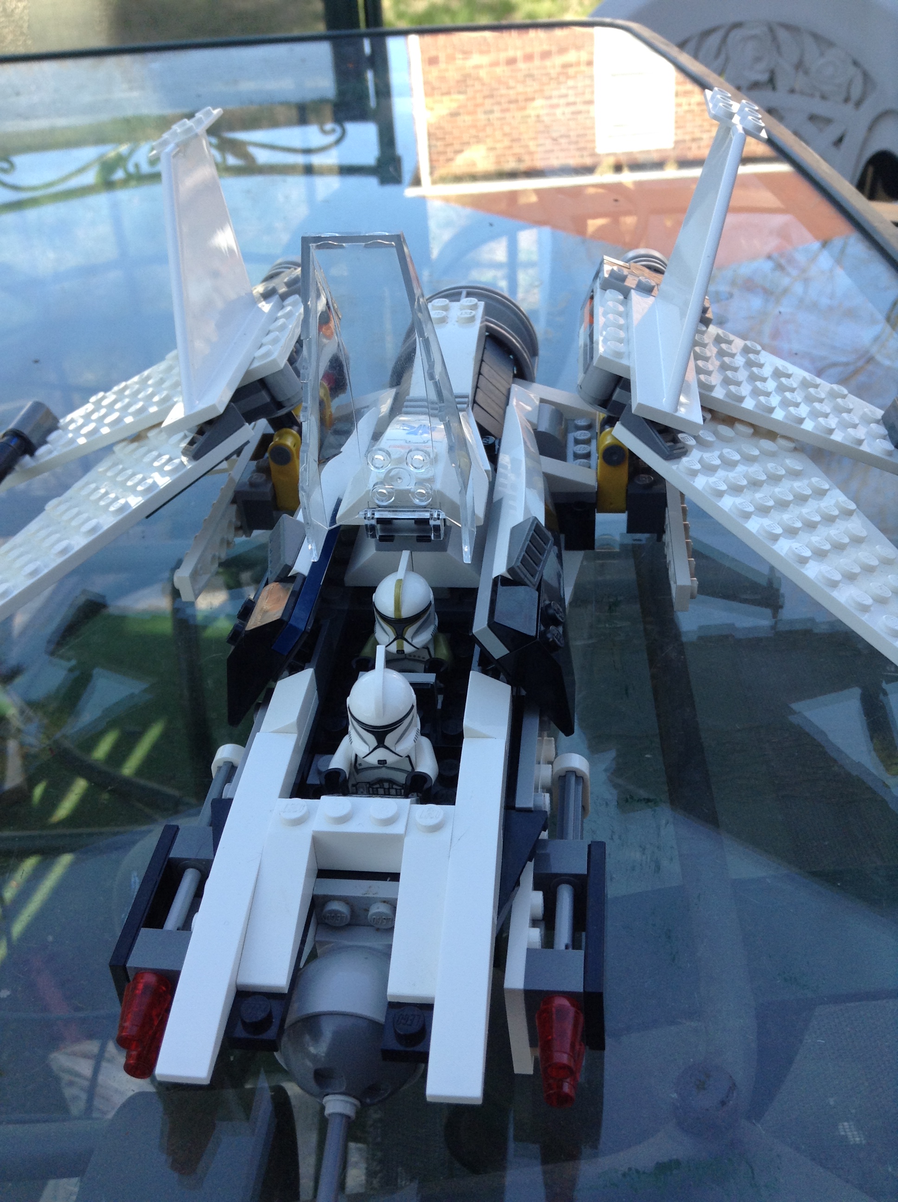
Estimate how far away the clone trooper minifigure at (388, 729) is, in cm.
21.4
